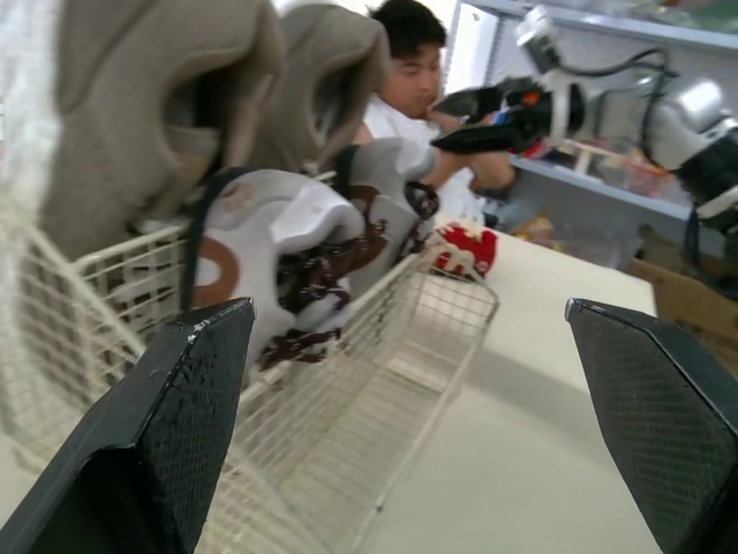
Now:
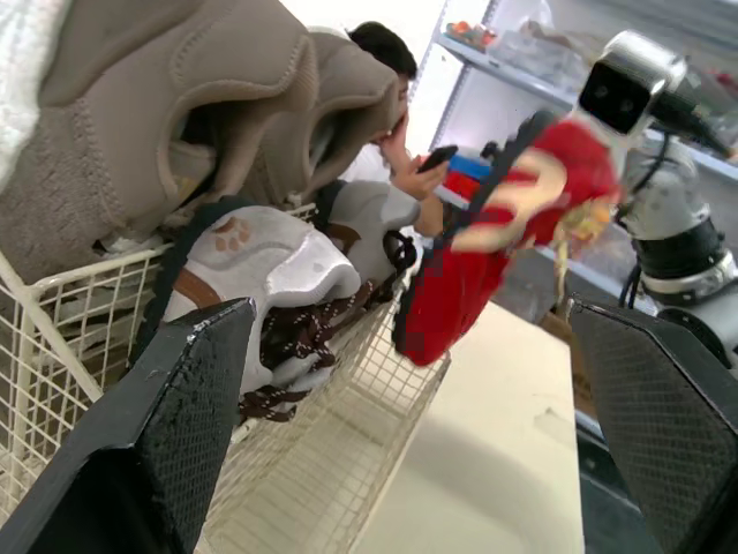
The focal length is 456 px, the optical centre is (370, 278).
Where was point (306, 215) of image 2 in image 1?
[327, 182]
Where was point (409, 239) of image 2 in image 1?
[431, 187]
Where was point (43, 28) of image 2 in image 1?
[48, 45]
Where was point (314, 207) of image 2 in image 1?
[335, 174]
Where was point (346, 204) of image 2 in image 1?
[363, 165]
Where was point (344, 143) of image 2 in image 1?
[351, 106]
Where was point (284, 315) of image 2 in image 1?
[294, 262]
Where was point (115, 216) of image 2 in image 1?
[133, 196]
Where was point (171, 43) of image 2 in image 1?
[143, 31]
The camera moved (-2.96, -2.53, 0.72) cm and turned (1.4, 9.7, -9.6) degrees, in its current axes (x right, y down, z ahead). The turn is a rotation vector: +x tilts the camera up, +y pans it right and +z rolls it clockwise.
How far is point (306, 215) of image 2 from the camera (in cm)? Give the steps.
In image 1: (327, 182)
Lens distortion: small
Corrected for the turn = (327, 182) rotated by (-1.4, -9.7, 9.6) degrees = (264, 179)
Disparity in x = 264 - 306 = -42 px
Pixels from centre = 264 - 370 = -106 px
Depth = (focal length * move right - pixels from centre * move ahead) / disparity = (456 * (-2.96) - (-106) * 0.72) / (-42) = (-1349.76 - (-76.32)) / (-42) = -1273.44 / (-42) = 30.3 cm
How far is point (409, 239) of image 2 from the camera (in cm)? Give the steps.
In image 1: (431, 187)
Lens distortion: small
Corrected for the turn = (431, 187) rotated by (-1.4, -9.7, 9.6) degrees = (367, 204)
Disparity in x = 367 - 409 = -42 px
Pixels from centre = 367 - 370 = -3 px
Depth = (focal length * move right - pixels from centre * move ahead) / disparity = (456 * (-2.96) - (-3) * 0.72) / (-42) = (-1349.76 - (-2.16)) / (-42) = -1347.6 / (-42) = 32.1 cm
